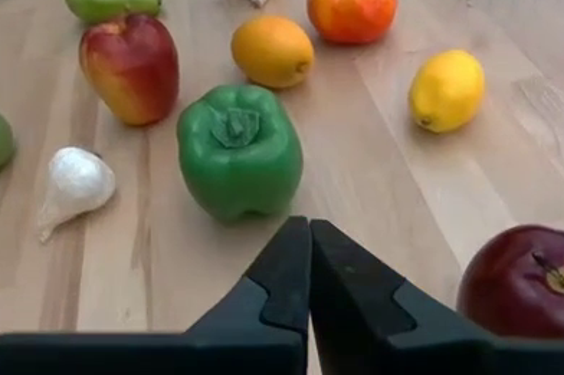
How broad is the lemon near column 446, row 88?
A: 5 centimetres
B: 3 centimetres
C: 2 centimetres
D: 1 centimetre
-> A
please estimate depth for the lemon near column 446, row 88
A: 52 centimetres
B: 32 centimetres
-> B
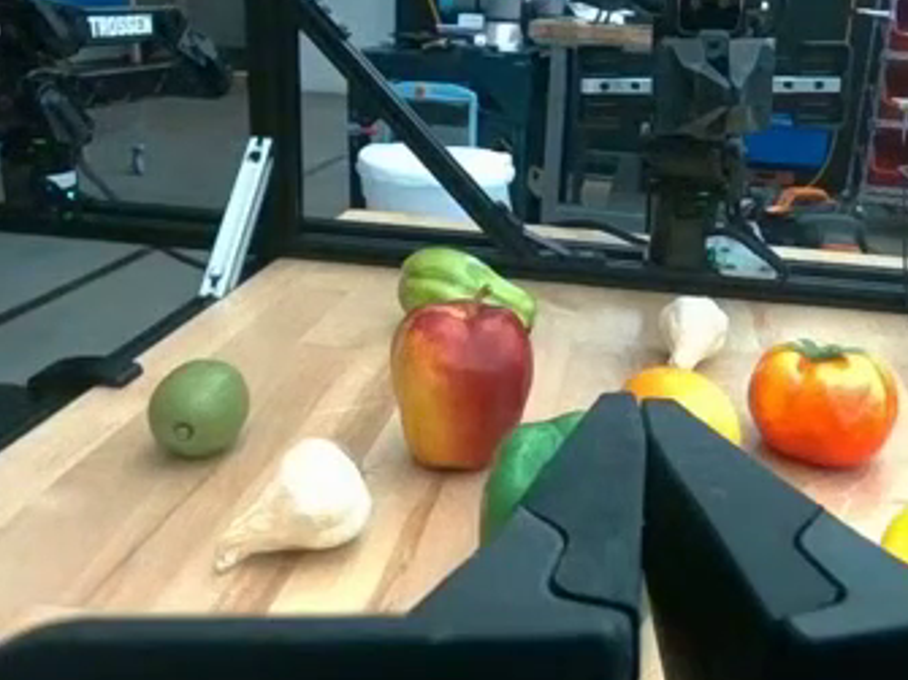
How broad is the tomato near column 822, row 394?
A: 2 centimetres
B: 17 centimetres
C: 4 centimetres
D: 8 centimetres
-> D
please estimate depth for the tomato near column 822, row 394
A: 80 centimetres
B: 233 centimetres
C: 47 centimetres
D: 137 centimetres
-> C
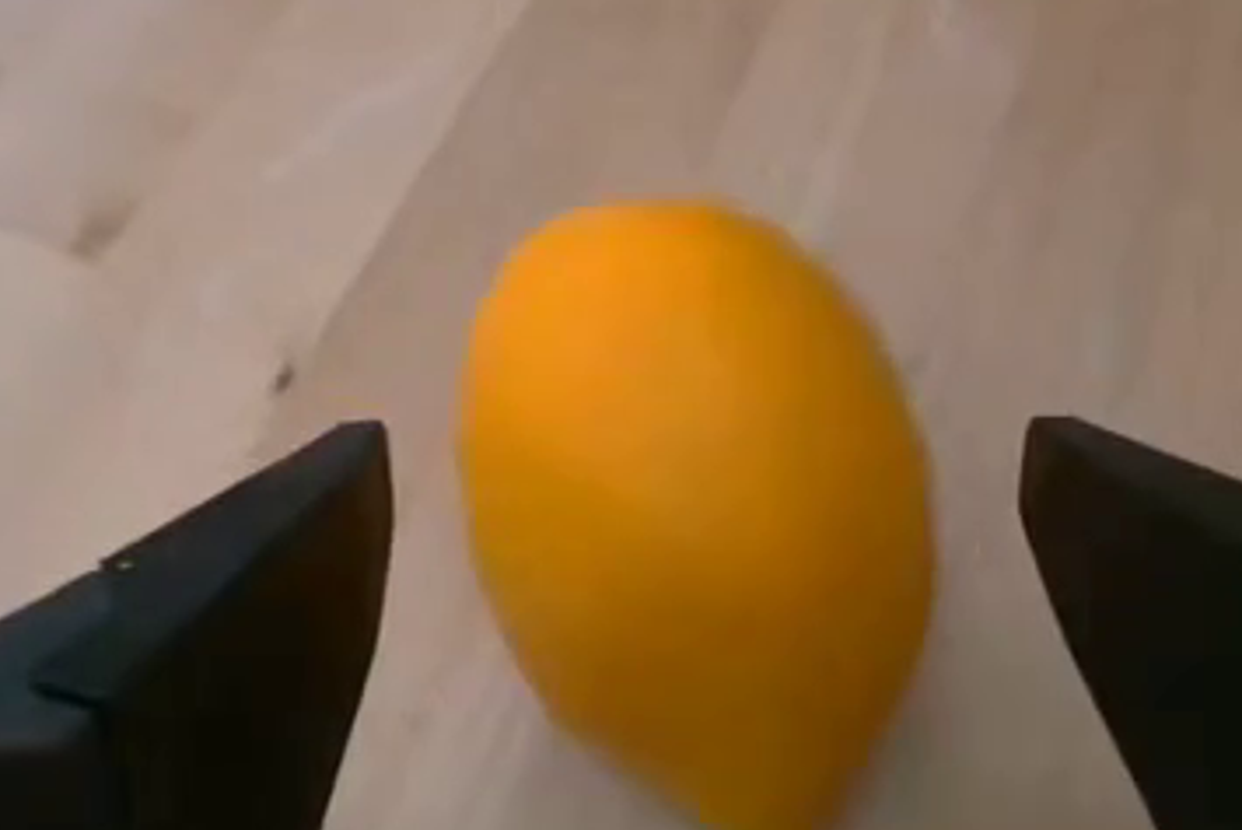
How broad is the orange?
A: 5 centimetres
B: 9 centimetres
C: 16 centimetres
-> A
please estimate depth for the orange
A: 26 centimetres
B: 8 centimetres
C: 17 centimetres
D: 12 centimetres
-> D
